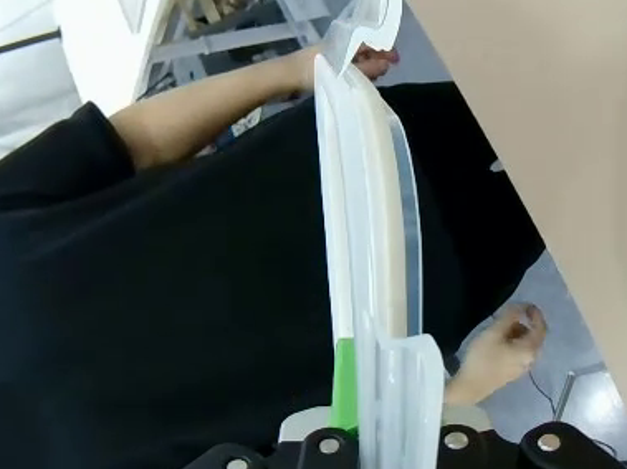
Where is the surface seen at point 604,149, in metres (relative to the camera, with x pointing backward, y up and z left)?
(-0.413, 0.064, -0.219)

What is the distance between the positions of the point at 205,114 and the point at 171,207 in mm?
142

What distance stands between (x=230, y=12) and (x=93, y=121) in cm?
187.1

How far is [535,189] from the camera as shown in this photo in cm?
48.4

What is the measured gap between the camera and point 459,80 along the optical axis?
0.507 metres

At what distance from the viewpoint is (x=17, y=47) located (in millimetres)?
1887

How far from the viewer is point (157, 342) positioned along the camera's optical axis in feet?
1.647

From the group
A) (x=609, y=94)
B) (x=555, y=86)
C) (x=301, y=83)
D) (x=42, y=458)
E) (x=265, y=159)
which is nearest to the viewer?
(x=609, y=94)

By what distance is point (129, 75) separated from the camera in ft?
4.045

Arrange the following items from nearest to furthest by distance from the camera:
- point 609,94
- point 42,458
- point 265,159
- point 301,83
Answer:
point 609,94
point 42,458
point 265,159
point 301,83

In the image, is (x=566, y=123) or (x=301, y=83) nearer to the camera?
(x=566, y=123)

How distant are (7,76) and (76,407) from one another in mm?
2206

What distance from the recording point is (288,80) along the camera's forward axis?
646 mm

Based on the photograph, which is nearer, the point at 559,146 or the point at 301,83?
the point at 559,146

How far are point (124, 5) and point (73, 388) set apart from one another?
0.895 meters

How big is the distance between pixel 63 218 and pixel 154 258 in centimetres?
9.5

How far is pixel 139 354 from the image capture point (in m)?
0.496

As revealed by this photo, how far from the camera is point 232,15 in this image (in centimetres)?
226.2

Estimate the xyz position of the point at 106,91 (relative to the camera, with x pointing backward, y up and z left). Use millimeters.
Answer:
(-1426, 355, 527)

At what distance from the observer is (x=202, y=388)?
19.94 inches

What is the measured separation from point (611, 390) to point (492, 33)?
137.4cm

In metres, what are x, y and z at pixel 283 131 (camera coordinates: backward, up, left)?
(-0.595, 0.103, 0.031)

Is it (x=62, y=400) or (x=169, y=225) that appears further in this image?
(x=169, y=225)
